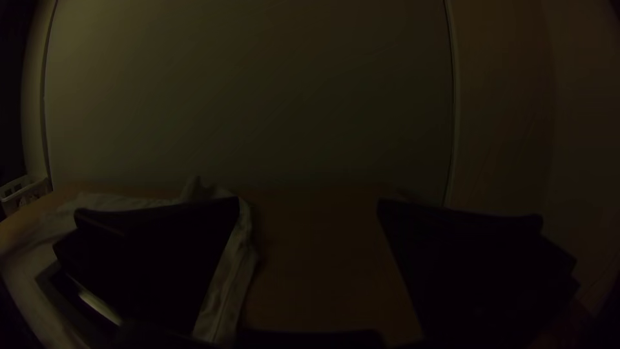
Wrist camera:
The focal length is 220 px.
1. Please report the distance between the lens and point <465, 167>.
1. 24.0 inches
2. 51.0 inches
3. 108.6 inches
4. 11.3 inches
1.
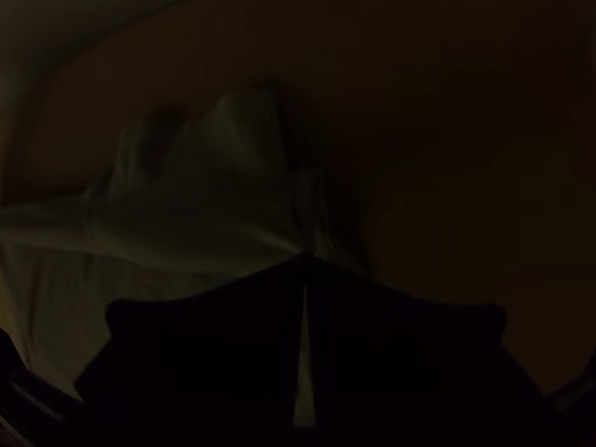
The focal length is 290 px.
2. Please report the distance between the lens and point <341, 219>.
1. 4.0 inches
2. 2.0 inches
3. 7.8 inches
3.
